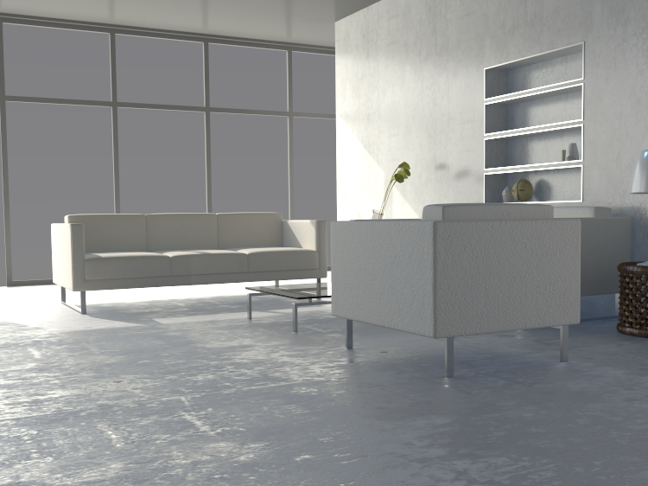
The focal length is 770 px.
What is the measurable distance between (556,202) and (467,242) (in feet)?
7.68

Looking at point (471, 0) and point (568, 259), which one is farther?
point (471, 0)

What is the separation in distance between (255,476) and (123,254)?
3545 mm

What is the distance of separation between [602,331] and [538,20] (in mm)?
2238

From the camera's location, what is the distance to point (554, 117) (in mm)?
5313

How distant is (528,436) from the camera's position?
6.94ft

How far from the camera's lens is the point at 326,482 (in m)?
1.75

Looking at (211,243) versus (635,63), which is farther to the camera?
(211,243)

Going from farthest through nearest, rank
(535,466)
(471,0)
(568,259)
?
(471,0) > (568,259) > (535,466)

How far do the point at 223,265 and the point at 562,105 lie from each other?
2.57 metres

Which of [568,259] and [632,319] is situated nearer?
[568,259]

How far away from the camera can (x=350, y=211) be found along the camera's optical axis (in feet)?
24.1

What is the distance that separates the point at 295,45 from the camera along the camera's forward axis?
8.41 m

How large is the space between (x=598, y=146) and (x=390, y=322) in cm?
232

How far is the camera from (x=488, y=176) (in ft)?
18.5

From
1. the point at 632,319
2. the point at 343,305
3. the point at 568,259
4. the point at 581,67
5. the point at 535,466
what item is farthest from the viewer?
the point at 581,67

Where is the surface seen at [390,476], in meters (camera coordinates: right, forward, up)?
(0.16, 1.79, -0.55)

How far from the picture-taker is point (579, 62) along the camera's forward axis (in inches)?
201

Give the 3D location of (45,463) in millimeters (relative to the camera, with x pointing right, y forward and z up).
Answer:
(-707, 1916, -558)

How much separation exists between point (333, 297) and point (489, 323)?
0.82 metres

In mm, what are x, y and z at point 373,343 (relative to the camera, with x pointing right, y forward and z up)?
(239, 3689, -486)

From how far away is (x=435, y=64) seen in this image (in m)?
6.12

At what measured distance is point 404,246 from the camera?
2997 millimetres
